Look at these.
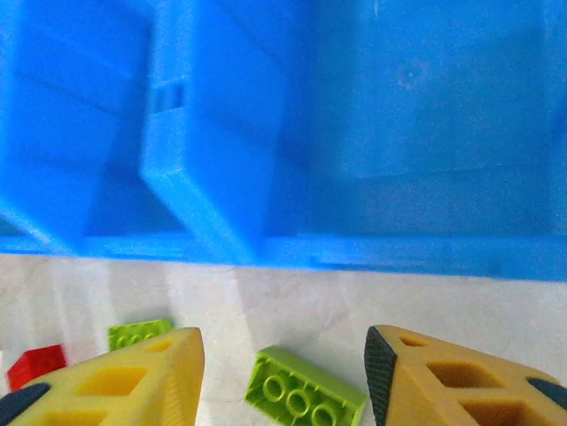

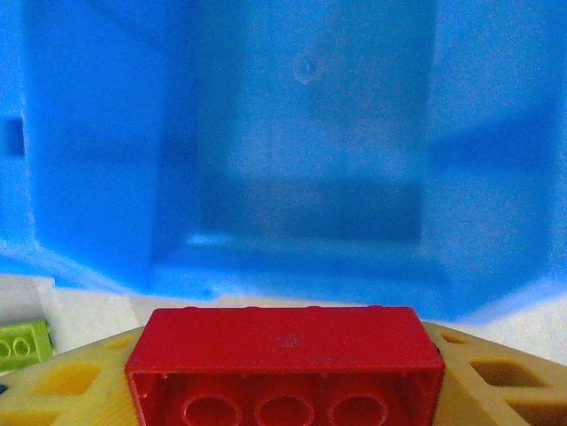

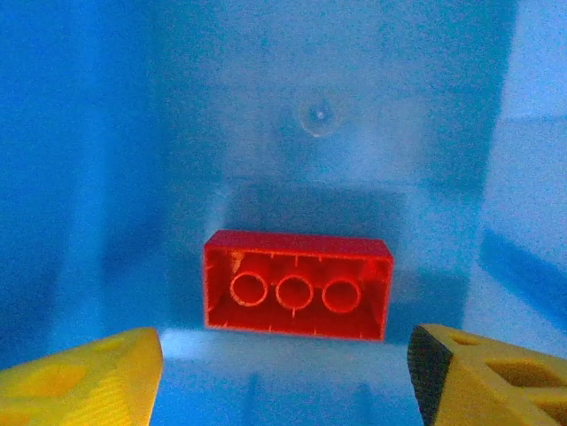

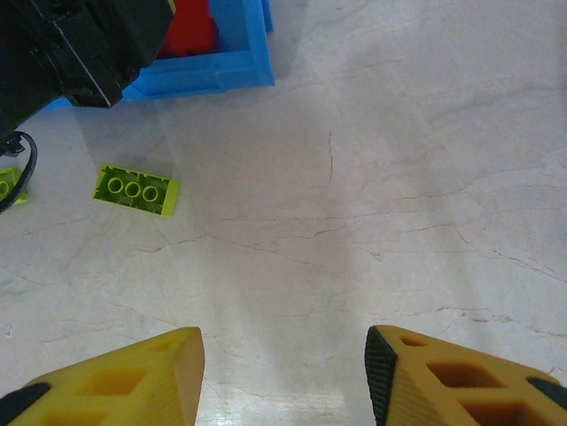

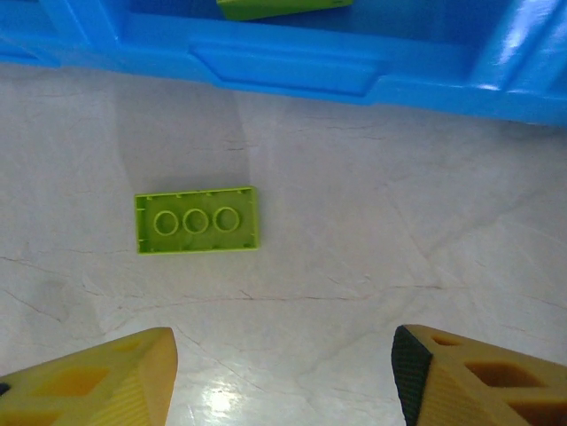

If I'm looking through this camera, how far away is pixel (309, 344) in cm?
About 18.4 cm
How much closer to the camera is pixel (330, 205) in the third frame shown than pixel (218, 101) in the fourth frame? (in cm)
17.2 cm
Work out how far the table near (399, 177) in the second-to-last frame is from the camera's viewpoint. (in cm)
About 28.7 cm
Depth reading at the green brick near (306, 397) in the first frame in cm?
About 18.9 cm
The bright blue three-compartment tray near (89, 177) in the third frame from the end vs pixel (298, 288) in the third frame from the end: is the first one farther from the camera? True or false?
False
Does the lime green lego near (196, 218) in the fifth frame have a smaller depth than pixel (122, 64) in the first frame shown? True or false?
True
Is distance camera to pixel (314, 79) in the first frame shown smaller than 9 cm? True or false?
False
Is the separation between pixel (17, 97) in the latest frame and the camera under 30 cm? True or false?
True
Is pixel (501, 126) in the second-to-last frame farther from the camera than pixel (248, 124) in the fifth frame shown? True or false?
True
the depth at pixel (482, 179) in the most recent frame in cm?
About 17.2 cm
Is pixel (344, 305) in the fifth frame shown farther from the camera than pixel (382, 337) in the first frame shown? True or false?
True
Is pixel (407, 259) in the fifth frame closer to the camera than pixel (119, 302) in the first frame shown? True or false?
True
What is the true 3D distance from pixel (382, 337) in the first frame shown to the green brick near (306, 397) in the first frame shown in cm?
About 13.0 cm
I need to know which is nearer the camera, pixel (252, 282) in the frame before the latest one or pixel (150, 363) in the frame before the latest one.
Pixel (150, 363) in the frame before the latest one
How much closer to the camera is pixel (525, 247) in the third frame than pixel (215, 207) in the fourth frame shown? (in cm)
16.7 cm
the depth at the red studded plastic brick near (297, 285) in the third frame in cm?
About 12.9 cm
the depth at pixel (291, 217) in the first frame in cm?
About 20.3 cm
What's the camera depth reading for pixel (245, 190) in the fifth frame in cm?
About 17.7 cm
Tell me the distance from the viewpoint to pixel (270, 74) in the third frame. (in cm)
About 12.5 cm
